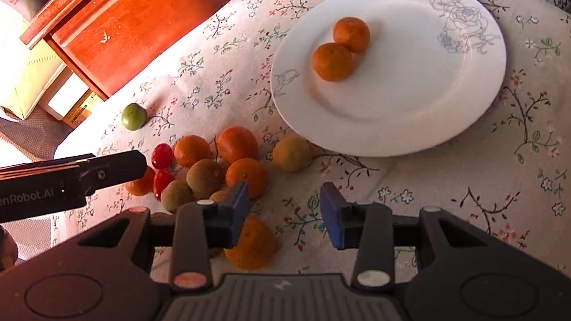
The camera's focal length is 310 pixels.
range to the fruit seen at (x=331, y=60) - 243 millimeters
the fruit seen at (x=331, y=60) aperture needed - 33 millimeters
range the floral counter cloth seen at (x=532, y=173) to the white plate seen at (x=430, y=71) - 111 millimeters
